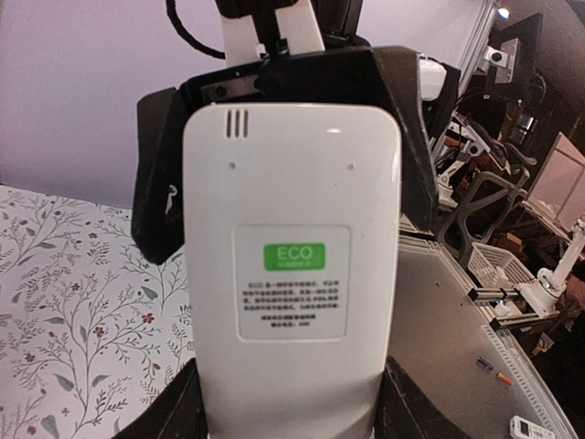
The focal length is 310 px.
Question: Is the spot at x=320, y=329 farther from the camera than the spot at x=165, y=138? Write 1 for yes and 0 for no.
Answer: 0

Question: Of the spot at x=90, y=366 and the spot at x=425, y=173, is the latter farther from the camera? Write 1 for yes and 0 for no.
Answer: 0

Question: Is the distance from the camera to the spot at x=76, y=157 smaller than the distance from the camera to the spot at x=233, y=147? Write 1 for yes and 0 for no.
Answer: 0

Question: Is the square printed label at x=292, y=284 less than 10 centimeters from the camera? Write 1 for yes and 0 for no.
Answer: 1

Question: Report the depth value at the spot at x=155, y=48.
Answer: In camera coordinates, the spot at x=155, y=48 has a depth of 49.1 centimeters.

